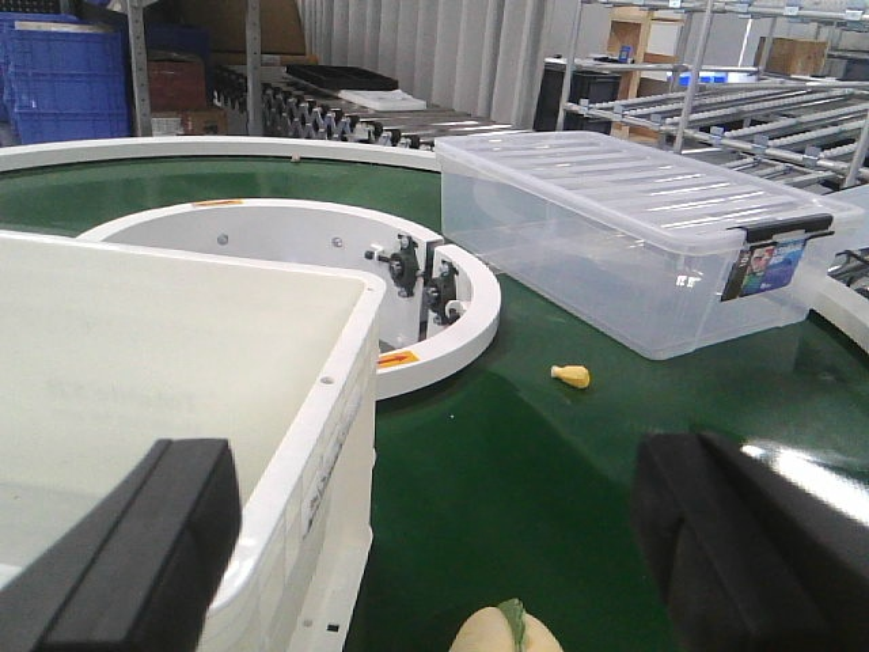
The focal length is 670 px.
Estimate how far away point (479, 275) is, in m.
0.99
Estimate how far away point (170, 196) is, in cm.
133.3
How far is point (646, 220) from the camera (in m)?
0.82
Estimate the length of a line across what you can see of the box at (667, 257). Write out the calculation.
Physical size ≈ 59.9 cm
Endpoints: (443, 194), (811, 298)
Size in the image = √((811 − 443)² + (298 − 194)²) = 382 px
